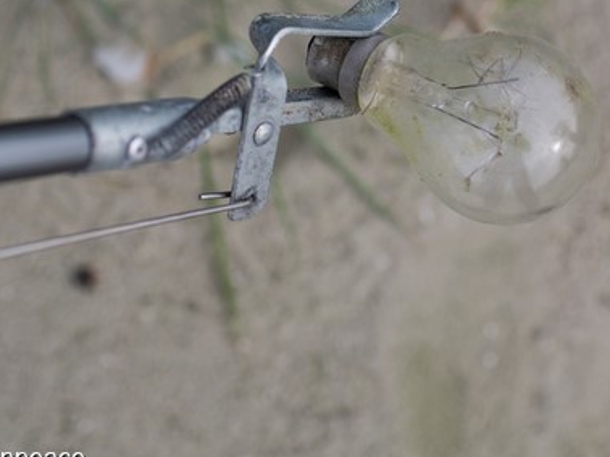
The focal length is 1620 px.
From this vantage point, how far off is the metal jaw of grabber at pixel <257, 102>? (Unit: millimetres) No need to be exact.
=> 501
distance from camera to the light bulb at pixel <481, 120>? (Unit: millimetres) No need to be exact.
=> 551
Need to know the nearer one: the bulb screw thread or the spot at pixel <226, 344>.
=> bulb screw thread
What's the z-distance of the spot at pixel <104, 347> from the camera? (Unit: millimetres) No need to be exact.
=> 756
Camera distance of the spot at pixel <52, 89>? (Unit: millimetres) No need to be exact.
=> 774
